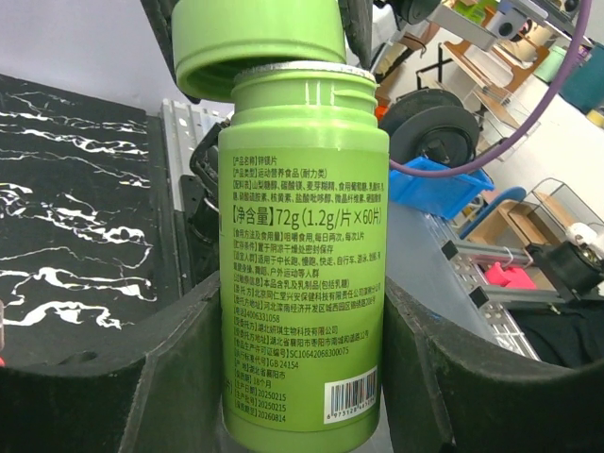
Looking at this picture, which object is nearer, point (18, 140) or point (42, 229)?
point (42, 229)

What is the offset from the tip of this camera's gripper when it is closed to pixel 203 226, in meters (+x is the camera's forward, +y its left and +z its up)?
(0.347, 0.119, 0.020)

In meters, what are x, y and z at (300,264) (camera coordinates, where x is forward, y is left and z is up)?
(0.099, 0.000, -0.009)

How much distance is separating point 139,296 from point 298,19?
387mm

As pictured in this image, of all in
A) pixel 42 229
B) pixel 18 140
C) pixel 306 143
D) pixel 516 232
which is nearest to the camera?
pixel 306 143

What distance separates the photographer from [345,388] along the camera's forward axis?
0.106 metres

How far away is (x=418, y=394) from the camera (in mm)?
83

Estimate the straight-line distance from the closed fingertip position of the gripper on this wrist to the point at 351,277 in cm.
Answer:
4.8

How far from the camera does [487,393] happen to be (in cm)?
5.3

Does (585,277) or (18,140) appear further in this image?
(585,277)

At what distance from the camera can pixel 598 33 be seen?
2.207 meters

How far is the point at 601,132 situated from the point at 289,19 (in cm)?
246.0

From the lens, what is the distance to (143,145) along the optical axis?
1.954ft

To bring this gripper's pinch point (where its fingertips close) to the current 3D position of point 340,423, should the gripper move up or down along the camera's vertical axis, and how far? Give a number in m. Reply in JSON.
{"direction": "down", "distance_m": 0.033}

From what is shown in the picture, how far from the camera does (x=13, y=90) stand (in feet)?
1.804

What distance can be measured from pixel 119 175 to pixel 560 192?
2.193m

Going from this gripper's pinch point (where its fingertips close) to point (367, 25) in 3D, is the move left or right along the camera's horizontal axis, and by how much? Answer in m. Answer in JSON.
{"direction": "right", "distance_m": 0.019}

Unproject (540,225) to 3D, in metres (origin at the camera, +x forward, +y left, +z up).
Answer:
(2.070, -1.227, 0.007)

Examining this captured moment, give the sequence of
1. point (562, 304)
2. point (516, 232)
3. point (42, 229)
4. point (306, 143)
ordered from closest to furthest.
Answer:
1. point (306, 143)
2. point (42, 229)
3. point (562, 304)
4. point (516, 232)

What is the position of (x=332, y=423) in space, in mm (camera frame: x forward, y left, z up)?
(106, -8, -51)

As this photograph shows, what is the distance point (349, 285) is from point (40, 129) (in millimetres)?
563

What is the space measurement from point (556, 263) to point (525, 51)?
6.480 feet

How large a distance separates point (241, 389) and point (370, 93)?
0.086 m

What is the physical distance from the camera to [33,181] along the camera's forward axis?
46.3cm

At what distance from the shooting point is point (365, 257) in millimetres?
106

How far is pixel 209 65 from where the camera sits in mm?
106

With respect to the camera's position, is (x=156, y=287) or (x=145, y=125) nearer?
(x=156, y=287)
